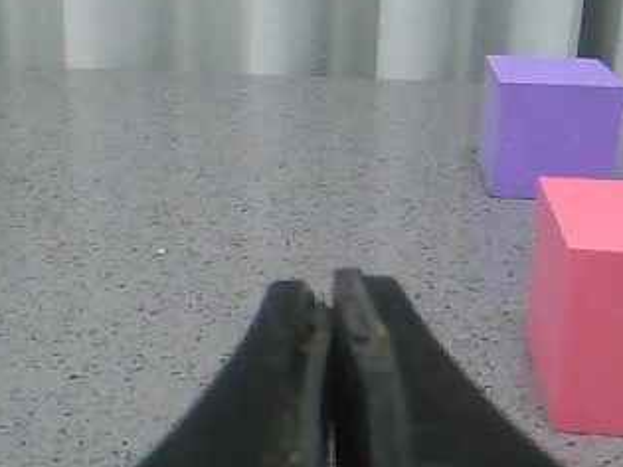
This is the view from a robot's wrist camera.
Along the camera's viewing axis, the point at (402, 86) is 69.1 cm out.
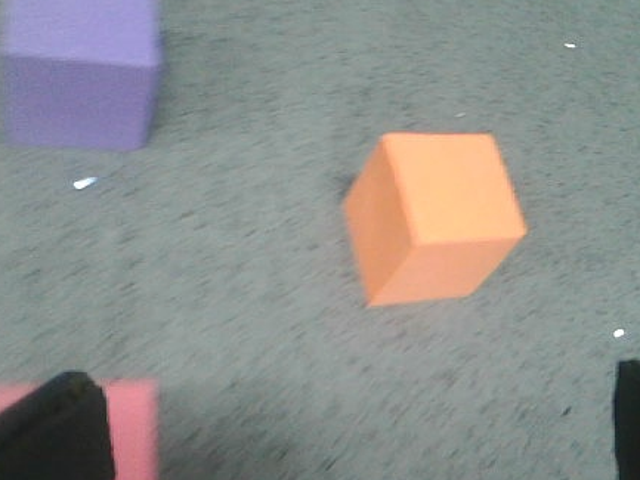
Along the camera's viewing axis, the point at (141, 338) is 31.4 cm out.
